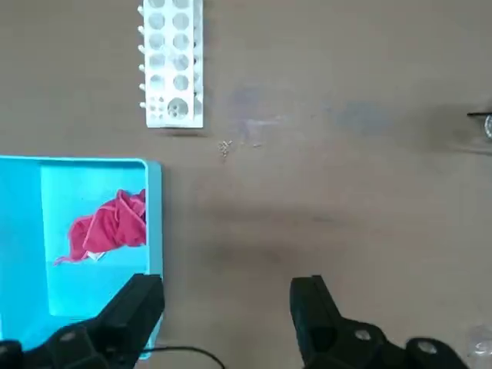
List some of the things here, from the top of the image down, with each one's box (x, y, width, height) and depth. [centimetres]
white perforated rack: [138, 0, 66, 128], 41.8 cm
blue plastic bin: [0, 156, 163, 193], 54.4 cm
pink cloth: [55, 190, 91, 75], 51.3 cm

